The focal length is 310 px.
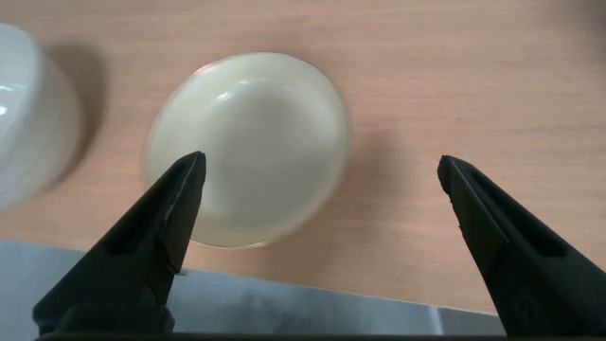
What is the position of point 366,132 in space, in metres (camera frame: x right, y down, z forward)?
(0.047, -0.028, 0.228)

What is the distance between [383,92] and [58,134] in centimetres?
25.5

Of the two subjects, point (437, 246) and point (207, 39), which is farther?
point (207, 39)

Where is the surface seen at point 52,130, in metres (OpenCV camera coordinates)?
(-0.192, -0.031, 0.235)

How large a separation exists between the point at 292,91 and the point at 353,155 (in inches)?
2.87

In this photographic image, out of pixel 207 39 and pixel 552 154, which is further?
pixel 207 39

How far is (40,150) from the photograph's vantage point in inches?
9.02

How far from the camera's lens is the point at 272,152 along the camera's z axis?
238 mm

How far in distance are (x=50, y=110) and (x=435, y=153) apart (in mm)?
286

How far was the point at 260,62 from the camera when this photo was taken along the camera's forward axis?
24.8cm

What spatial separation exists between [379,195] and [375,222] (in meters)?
0.018

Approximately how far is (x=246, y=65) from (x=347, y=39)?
0.087 m

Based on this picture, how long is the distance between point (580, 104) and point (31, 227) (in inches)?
16.70

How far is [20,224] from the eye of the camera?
0.263 meters

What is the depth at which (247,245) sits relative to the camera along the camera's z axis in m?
0.196

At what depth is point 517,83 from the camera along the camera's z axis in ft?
0.705

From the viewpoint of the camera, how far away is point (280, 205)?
220 mm

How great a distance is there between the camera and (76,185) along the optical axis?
267 millimetres

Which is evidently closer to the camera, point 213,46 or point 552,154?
point 552,154

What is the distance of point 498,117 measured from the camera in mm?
209

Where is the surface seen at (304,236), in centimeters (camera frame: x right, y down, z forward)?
(0.1, 4.5, 21.0)
